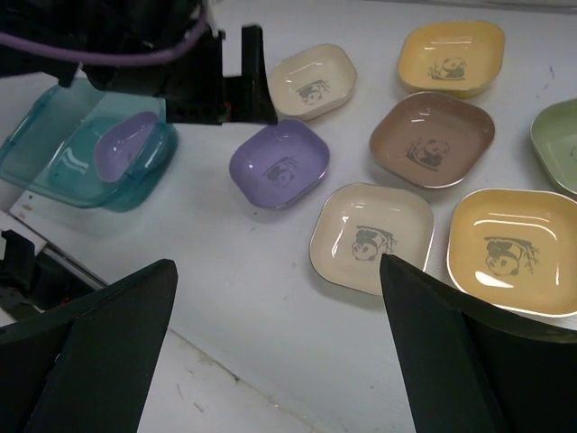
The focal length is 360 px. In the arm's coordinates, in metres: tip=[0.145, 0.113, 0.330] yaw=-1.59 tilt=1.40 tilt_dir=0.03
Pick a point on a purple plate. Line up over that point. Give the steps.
Purple plate: pixel (279, 164)
Spot straight below the gripper: (365, 364)
Error right in the image ≈ -0.101 m
Error up in the image ≈ 0.301 m
Image right, in the arm's axes = (cos(yaw), sin(yaw)) = (cos(-1.59), sin(-1.59)) = (-0.019, -1.000)
Image up, in the arm's axes = (-sin(yaw), cos(yaw)) = (1.000, -0.019)
Move = error right × image right + error up × image up = -0.101 × (-0.019, -1.000) + 0.301 × (1.000, -0.019) = (0.303, 0.095) m
New position = tip + move = (0.145, 0.113) + (0.303, 0.095) = (0.448, 0.208) m
Length of the move = √(0.303² + 0.095²) = 0.318 m
Already lined up (within 0.02 m)? 0.318 ≥ 0.02, so no
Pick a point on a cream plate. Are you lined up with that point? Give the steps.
Cream plate: pixel (367, 221)
Spot straight below the gripper: (365, 364)
Error right in the image ≈ 0.023 m
Error up in the image ≈ 0.179 m
Image right, in the arm's axes = (cos(yaw), sin(yaw)) = (cos(-1.59), sin(-1.59)) = (-0.019, -1.000)
Image up, in the arm's axes = (-sin(yaw), cos(yaw)) = (1.000, -0.019)
Move = error right × image right + error up × image up = 0.023 × (-0.019, -1.000) + 0.179 × (1.000, -0.019) = (0.179, -0.026) m
New position = tip + move = (0.145, 0.113) + (0.179, -0.026) = (0.324, 0.087) m
Length of the move = √(0.179² + (-0.026)²) = 0.181 m
Lined up (within 0.02 m)? 0.181 ≥ 0.02, so no
